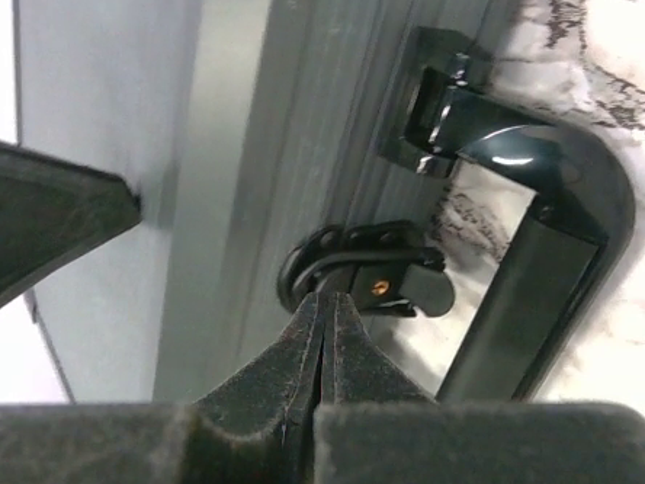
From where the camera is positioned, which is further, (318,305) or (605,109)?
(605,109)

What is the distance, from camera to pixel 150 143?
0.16 m

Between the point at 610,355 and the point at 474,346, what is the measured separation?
1.55 inches

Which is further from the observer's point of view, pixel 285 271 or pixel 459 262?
pixel 459 262

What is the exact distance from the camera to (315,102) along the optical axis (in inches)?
5.37

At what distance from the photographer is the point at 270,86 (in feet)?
0.42

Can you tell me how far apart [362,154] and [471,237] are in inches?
2.50

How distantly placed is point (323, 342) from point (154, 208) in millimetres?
75

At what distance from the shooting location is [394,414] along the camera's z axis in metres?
0.03

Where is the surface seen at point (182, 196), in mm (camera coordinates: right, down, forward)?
(-35, -11, 144)

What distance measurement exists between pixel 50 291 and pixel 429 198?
0.658ft

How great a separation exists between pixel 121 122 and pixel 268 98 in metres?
0.07

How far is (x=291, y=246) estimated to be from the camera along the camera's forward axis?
157 mm

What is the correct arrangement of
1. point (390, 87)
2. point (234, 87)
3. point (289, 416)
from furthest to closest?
point (390, 87) → point (234, 87) → point (289, 416)

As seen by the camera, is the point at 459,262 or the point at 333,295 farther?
the point at 459,262

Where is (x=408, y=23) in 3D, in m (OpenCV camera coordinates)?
(0.022, -0.054, 0.140)

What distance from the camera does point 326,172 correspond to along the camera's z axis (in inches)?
5.90

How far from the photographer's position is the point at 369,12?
0.13 meters

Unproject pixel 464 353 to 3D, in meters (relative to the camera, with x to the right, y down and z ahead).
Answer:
(0.045, 0.036, 0.180)

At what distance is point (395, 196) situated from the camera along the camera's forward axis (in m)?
0.17

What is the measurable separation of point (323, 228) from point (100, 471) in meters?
0.13

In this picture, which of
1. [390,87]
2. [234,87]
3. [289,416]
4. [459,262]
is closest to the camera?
[289,416]

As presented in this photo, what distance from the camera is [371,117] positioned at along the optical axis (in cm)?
14.8
